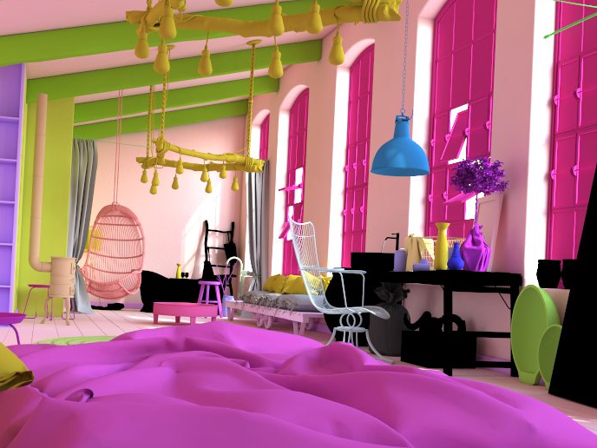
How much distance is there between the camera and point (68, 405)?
143cm

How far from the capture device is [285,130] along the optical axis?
42.6 ft

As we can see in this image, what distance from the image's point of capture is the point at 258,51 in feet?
35.5

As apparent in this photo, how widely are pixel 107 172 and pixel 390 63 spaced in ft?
23.2

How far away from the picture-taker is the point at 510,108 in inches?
258

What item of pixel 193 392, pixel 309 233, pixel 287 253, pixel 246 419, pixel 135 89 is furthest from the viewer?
pixel 287 253

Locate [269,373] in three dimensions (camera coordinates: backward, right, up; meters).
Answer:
(-2.22, -0.08, -0.44)

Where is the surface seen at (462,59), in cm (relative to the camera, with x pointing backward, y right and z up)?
(-781, 162, 163)

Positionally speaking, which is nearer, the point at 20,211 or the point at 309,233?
the point at 20,211

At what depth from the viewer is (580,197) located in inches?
235

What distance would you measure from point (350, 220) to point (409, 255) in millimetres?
3236

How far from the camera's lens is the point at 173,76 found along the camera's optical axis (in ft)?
34.2

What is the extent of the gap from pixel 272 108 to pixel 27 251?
4.91 meters

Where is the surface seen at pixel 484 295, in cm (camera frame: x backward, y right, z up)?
(-669, 160, -62)

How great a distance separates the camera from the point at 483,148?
729 cm

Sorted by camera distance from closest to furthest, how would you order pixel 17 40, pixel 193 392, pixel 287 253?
pixel 193 392
pixel 17 40
pixel 287 253

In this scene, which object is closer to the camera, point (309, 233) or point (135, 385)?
point (135, 385)

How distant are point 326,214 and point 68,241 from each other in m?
4.28

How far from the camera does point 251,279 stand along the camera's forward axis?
13.9m

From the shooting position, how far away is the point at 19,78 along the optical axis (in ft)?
29.0

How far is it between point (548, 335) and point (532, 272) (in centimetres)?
88

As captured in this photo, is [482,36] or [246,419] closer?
[246,419]

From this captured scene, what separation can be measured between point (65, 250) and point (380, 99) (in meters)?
4.91
